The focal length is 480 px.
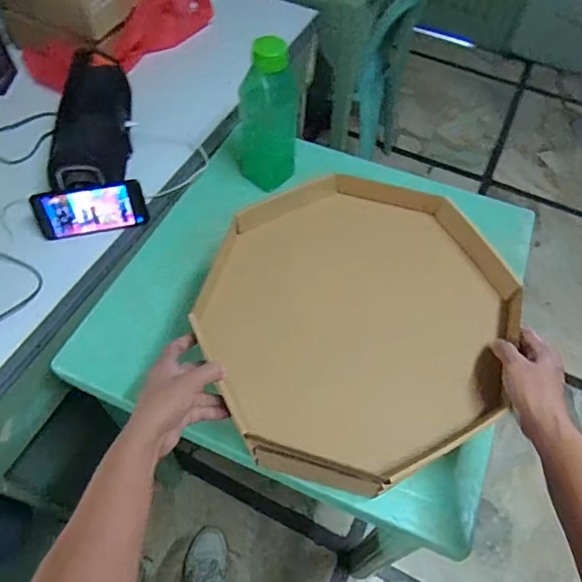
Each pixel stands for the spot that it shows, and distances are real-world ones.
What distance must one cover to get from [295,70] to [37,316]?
899 millimetres

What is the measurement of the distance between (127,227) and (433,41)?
2385 millimetres

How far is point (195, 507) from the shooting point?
122.5cm

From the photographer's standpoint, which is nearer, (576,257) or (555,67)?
(576,257)

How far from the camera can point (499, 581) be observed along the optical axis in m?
1.152

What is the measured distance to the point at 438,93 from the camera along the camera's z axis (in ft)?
7.392

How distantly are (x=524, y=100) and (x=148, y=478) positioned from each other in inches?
92.77

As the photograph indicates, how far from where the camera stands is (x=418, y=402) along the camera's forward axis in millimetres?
823

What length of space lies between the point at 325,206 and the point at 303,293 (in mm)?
169

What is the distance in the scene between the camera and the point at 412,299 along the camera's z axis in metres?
0.791

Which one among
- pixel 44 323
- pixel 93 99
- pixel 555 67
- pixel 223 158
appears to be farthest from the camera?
pixel 555 67

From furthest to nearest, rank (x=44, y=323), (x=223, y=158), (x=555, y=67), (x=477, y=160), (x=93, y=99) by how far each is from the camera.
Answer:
(x=555, y=67) → (x=477, y=160) → (x=223, y=158) → (x=93, y=99) → (x=44, y=323)

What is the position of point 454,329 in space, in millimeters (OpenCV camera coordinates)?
(272, 64, 789)

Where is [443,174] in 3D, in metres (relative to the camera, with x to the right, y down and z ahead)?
(0.624, -0.478, 1.949)

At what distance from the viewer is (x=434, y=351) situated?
2.645ft

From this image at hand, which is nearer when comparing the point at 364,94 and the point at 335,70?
the point at 335,70

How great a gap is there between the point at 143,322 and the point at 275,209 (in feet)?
0.903

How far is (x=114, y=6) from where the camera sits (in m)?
0.938

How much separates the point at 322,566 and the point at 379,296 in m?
0.764

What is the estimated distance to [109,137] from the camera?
0.795 metres

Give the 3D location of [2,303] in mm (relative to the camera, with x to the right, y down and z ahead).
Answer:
(-429, 18, 708)

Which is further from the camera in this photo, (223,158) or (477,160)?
(477,160)

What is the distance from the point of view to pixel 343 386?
827mm
